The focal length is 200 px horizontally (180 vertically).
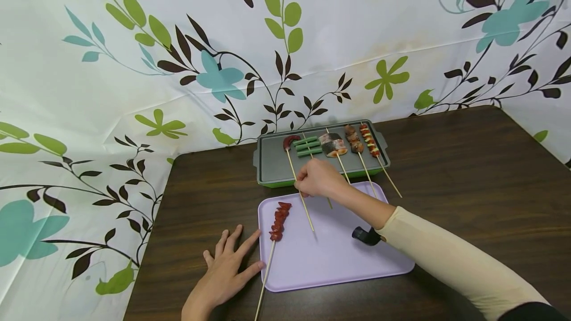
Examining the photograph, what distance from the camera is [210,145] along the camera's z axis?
64.1cm

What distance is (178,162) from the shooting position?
2.234 ft

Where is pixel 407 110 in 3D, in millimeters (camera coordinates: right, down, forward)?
(347, -162, 594)

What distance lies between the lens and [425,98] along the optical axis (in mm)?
556

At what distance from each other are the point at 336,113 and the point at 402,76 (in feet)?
0.586

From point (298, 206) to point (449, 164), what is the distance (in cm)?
38.3

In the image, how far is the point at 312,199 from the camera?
516mm

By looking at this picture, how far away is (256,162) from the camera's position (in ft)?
1.716

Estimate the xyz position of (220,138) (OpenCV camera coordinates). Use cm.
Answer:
(-20.4, -7.4, 61.7)

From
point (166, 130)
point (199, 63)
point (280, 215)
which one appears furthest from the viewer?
point (166, 130)

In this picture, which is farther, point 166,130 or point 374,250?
point 166,130

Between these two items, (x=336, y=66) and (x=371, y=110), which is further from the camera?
(x=371, y=110)

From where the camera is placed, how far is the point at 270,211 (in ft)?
1.632

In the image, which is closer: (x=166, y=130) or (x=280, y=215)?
(x=280, y=215)

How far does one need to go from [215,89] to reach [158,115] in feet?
0.552

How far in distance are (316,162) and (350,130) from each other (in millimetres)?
189

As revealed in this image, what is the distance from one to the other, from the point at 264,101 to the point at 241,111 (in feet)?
0.231

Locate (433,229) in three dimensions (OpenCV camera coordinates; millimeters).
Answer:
(199, 105, 280)

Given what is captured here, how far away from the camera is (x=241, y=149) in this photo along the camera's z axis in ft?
2.213

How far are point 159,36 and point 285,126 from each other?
1.152ft

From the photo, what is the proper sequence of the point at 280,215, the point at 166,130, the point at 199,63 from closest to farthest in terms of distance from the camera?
the point at 199,63 < the point at 280,215 < the point at 166,130

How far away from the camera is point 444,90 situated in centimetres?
53.3

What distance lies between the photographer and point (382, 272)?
385 millimetres
